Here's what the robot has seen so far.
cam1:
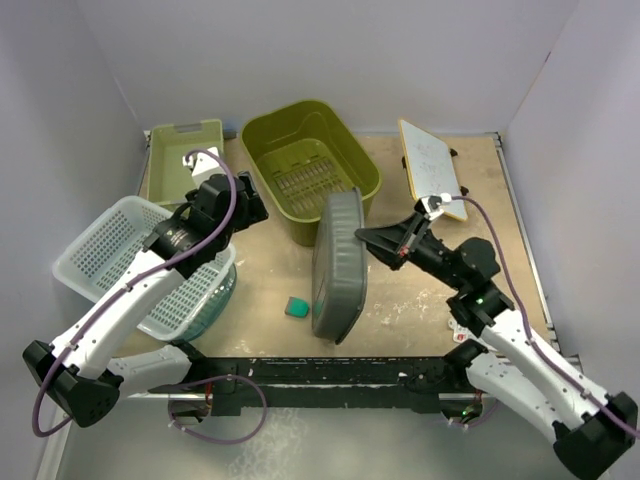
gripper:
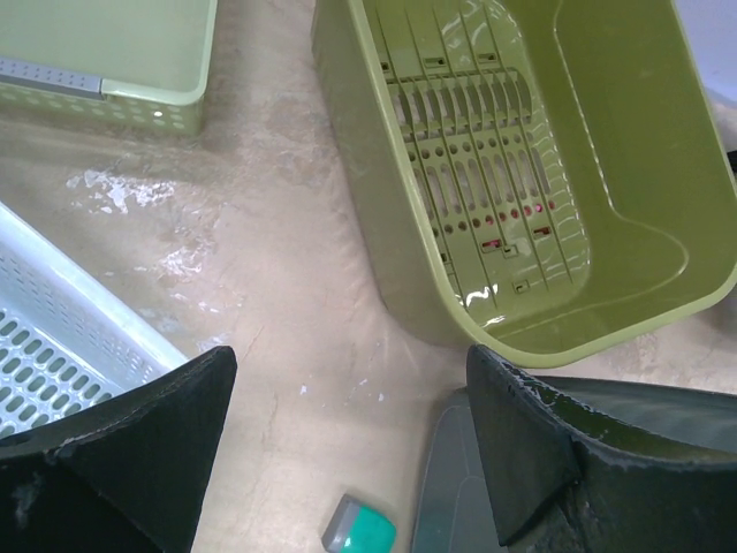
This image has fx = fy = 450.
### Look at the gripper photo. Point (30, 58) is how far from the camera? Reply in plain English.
Relative to the camera, point (30, 58) sits at a depth of 359 mm.

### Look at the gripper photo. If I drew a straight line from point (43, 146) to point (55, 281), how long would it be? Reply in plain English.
The direct distance between point (43, 146) and point (55, 281) works out to 192 mm.

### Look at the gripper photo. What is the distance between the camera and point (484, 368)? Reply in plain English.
Along the camera's viewing axis, point (484, 368) is 124 mm out.

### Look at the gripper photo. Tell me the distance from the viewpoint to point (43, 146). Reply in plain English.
The distance from the camera to point (43, 146) is 353 mm.

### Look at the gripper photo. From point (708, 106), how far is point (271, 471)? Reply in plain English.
Point (708, 106) and point (271, 471) are 459 mm apart.

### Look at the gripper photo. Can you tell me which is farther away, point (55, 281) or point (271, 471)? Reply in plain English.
Of point (55, 281) and point (271, 471), the camera is farther from point (271, 471).

